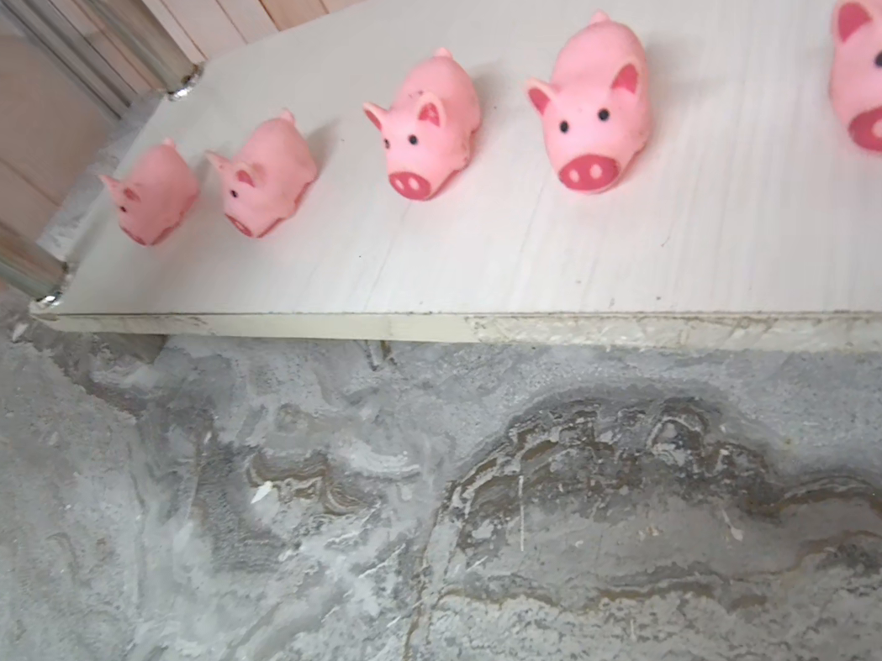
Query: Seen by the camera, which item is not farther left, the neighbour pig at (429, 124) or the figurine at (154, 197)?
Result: the neighbour pig
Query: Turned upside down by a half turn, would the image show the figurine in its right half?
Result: yes
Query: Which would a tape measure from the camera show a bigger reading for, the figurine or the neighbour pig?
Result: the figurine
